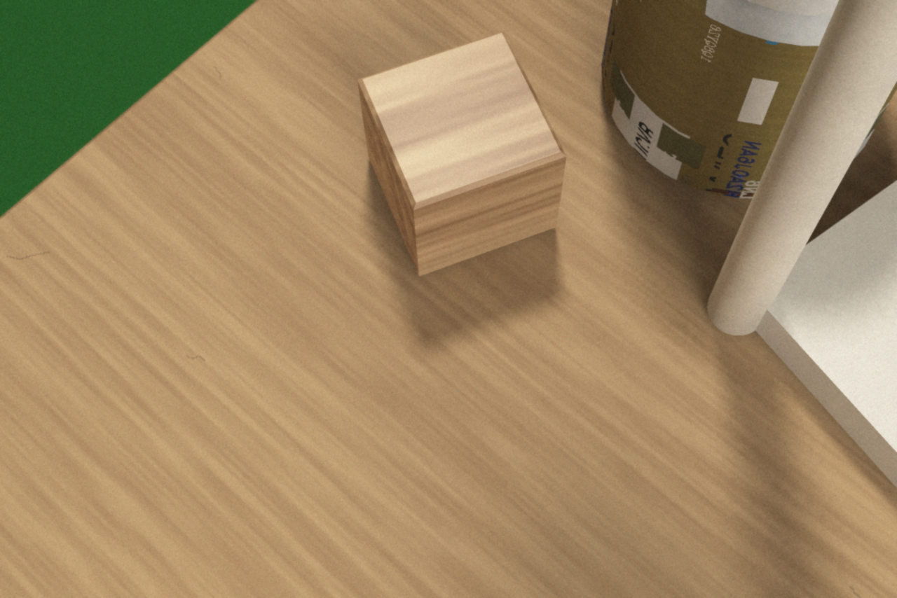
Prompt: Find the distance between pixel (122, 30) and the camera.
a) 54.9 inches b) 26.5 inches
Response: a)

Prompt: Estimate how far the block located at (462, 152) lies from pixel (424, 215) in the physical scene.
Response: 0.7 inches

Prompt: Quick one: depth of pixel (165, 585)?
a) 2.8 inches b) 26.7 inches c) 12.5 inches d) 5.9 inches
Response: c)

Prompt: 5.2 inches — is pixel (424, 215) closer than that to the camera?
a) Yes b) No
Response: b)

Prompt: Checking: how far is pixel (302, 190) from my camera right now?
a) 28.9 inches b) 3.5 inches c) 7.1 inches d) 14.3 inches
Response: d)

Prompt: What's the camera's distance to the block located at (462, 152)?
a) 2.2 inches b) 12.6 inches c) 7.1 inches d) 4.0 inches
Response: b)

